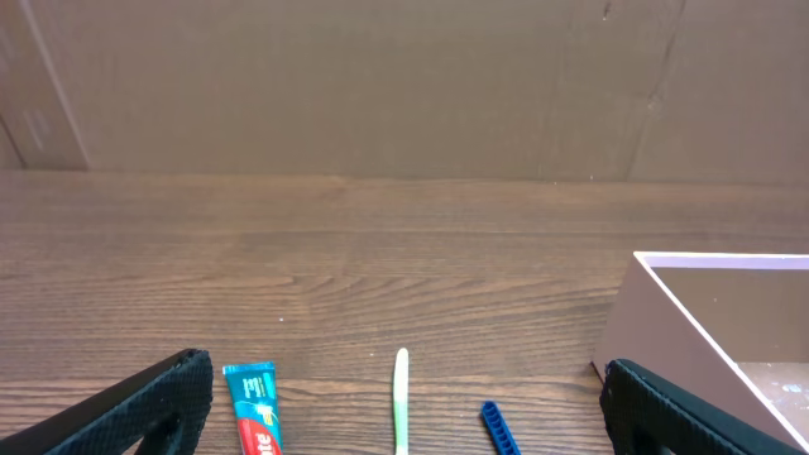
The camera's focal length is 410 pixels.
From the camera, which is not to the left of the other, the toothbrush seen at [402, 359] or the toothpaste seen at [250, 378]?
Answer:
The toothbrush
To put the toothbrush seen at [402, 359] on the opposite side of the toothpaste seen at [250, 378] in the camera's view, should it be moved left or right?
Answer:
Left
